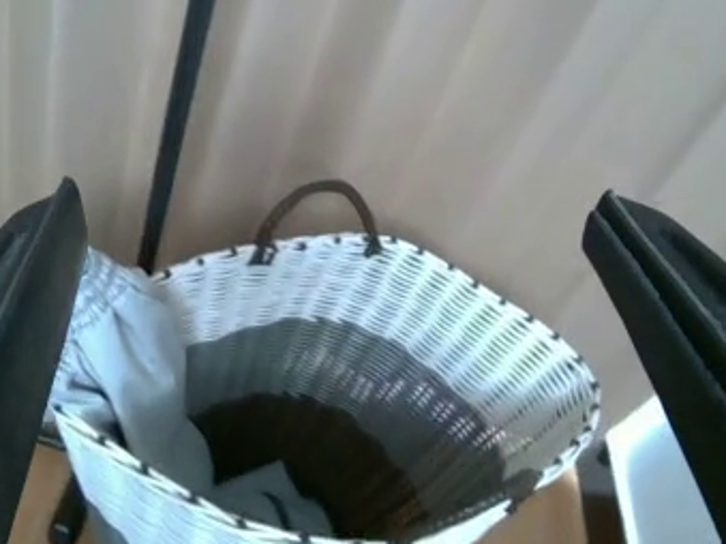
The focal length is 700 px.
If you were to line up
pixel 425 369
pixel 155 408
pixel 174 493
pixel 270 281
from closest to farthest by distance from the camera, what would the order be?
pixel 174 493 → pixel 155 408 → pixel 270 281 → pixel 425 369

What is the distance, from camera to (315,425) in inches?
38.76

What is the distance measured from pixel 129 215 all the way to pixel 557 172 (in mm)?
626

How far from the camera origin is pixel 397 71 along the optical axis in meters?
0.80

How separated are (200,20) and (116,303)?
0.828 feet

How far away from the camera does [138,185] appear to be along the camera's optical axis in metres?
1.02

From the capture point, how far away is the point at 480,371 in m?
0.85

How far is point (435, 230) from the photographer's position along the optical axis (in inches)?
38.02

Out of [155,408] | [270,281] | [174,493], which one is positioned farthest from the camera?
[270,281]

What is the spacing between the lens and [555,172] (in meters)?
0.88

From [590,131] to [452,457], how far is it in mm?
428

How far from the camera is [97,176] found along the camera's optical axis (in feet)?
3.22

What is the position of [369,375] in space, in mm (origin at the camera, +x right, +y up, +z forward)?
(6, -135, 924)

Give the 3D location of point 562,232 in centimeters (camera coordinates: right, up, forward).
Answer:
(25.8, 5.3, 94.9)

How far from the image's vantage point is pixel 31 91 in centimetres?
86.3

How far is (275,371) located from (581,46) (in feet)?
1.74

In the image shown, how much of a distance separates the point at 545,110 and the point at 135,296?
52.3cm

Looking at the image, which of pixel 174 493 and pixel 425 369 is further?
pixel 425 369

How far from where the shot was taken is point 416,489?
0.94m

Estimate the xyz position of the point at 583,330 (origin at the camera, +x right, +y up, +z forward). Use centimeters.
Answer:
(32.1, -8.6, 107.3)

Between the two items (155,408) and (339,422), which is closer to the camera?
(155,408)

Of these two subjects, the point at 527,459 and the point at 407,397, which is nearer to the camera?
the point at 527,459

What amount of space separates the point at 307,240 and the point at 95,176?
1.407 feet
